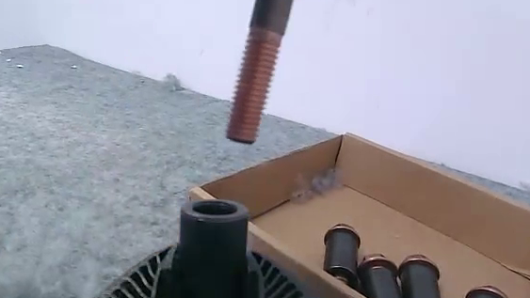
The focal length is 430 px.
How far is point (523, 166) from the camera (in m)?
0.399
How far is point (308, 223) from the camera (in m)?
0.303
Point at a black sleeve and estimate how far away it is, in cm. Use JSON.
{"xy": [213, 258], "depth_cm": 11.5}
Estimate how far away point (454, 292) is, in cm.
25.3
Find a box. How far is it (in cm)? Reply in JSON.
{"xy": [456, 207], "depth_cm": 29.5}
